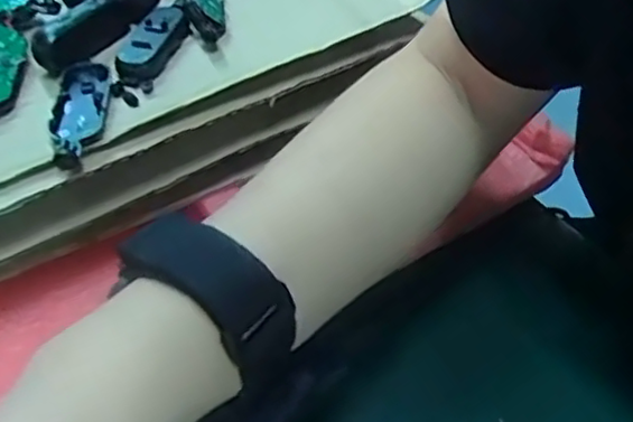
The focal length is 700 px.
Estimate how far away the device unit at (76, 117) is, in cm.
27.4
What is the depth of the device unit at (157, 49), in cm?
30.4
